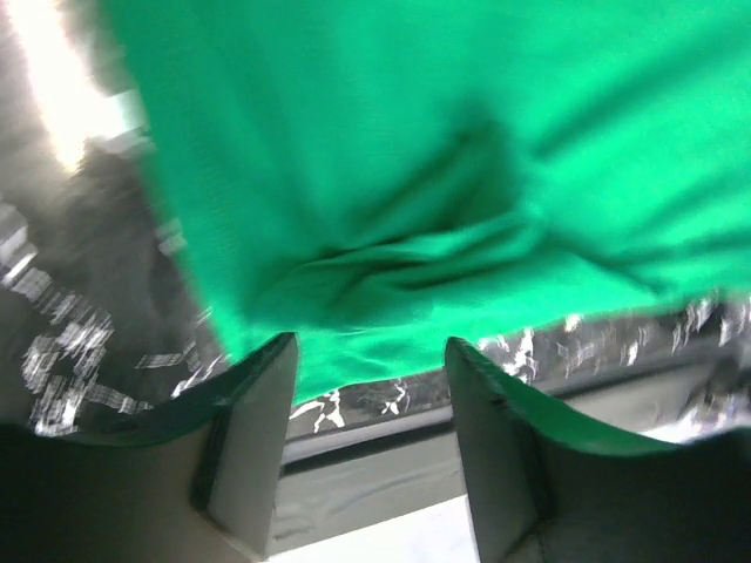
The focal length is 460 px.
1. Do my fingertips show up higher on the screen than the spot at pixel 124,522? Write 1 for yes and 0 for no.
1
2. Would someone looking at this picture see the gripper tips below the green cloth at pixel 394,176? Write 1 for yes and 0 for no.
1
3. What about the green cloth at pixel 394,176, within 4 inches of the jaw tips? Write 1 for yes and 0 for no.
1
